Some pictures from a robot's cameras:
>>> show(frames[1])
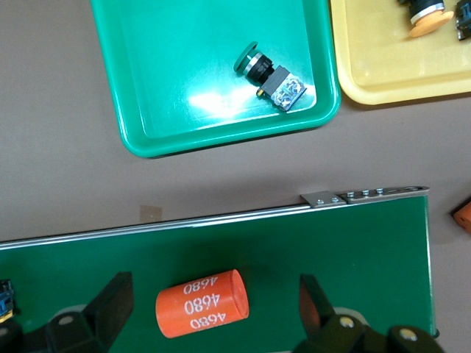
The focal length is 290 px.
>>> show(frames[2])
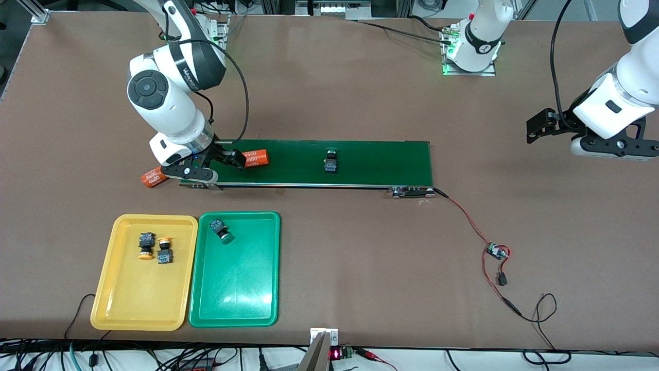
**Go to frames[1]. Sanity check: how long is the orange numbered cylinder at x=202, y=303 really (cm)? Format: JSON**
{"estimate_cm": 8.6}

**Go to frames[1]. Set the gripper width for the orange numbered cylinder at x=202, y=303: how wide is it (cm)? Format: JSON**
{"estimate_cm": 4.3}

